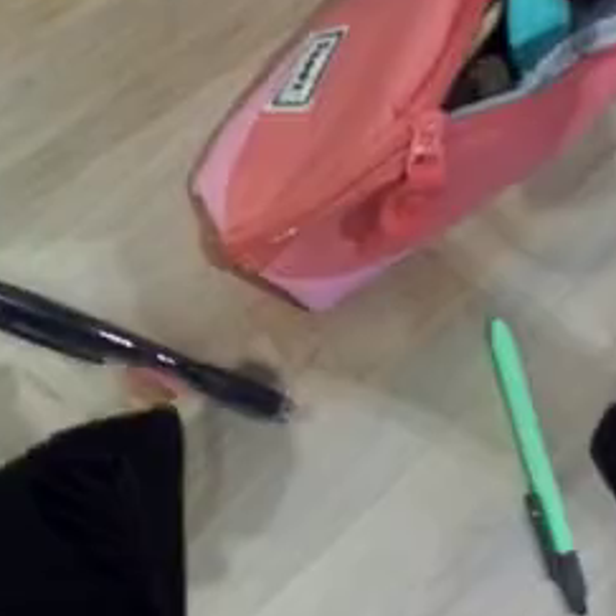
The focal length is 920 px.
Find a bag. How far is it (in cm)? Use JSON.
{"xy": [371, 143], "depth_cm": 29.1}
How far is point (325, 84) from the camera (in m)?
0.32
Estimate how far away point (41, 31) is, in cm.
33.7
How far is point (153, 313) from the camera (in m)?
0.35
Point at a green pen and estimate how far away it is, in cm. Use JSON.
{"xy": [546, 505], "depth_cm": 42.1}
